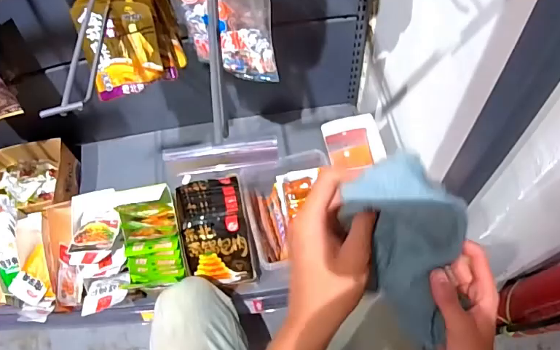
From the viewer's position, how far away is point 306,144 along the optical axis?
94.6cm

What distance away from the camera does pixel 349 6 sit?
74.1 centimetres

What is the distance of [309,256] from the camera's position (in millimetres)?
340

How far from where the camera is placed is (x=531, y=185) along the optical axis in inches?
15.02

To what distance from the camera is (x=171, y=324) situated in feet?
2.168

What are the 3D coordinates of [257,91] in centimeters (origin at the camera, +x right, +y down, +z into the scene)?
(-4.9, -17.6, 92.8)

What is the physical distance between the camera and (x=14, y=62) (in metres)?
0.680

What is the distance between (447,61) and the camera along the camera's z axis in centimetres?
53.9

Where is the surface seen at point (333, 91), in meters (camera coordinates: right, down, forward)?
(0.117, -0.184, 0.966)

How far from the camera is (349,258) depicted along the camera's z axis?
336 mm

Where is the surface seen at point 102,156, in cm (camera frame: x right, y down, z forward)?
(-41.3, -4.4, 98.0)

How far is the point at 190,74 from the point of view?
2.878ft
